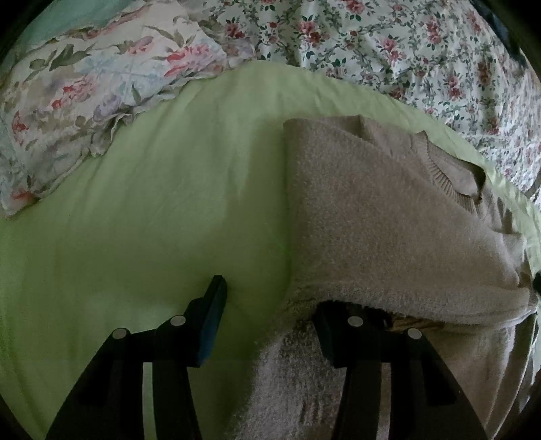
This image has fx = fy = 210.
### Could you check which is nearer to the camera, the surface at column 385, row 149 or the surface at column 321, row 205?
the surface at column 321, row 205

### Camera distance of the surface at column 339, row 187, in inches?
About 5.5 in.

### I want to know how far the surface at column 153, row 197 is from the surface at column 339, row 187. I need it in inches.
About 5.5 in apart.

